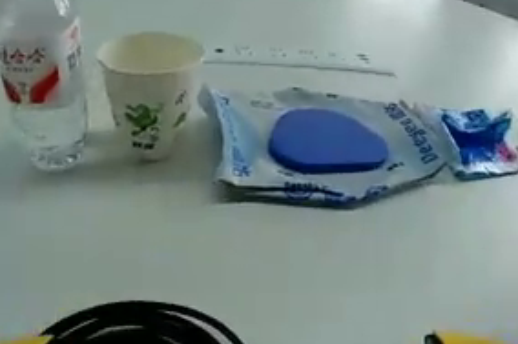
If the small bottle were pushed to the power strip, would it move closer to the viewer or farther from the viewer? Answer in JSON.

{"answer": "farther"}

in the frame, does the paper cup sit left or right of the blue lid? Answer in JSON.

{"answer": "left"}

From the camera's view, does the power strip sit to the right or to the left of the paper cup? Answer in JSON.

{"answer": "right"}

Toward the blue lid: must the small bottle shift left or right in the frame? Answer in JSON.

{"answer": "right"}

